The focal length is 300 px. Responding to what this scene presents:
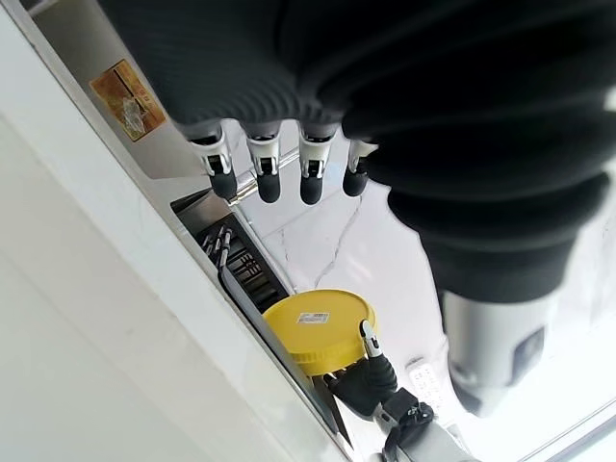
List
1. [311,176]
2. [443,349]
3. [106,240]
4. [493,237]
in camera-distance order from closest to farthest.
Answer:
[493,237] < [106,240] < [311,176] < [443,349]

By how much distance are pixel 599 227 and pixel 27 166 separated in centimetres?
124.0

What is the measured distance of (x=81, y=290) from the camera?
16.5cm

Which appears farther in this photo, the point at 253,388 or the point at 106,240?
the point at 253,388

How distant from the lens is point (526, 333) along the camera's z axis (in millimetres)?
78

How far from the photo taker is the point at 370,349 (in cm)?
37.0

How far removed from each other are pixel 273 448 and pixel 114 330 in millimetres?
136

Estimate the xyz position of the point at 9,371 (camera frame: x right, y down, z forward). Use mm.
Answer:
(-191, 77, 186)

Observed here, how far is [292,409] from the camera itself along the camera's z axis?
0.230 meters

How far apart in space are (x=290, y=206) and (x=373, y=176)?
0.684 metres

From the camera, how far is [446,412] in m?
1.011

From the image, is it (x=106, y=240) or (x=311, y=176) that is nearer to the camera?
(x=106, y=240)

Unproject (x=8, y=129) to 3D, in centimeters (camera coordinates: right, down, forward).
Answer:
(-13.5, -5.3, 13.1)

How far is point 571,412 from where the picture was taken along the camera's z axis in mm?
1102

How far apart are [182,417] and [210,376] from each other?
4.5 cm

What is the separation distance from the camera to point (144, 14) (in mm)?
60

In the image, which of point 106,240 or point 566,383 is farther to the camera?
point 566,383

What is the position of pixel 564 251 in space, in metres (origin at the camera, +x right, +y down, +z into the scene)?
(0.055, 0.001, 0.066)

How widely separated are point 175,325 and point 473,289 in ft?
0.520

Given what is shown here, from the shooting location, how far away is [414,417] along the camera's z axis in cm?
32.1

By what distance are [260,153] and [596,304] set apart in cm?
127.8

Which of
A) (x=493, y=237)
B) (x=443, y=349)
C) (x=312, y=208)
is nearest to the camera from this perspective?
(x=493, y=237)

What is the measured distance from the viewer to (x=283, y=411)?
22.0 centimetres
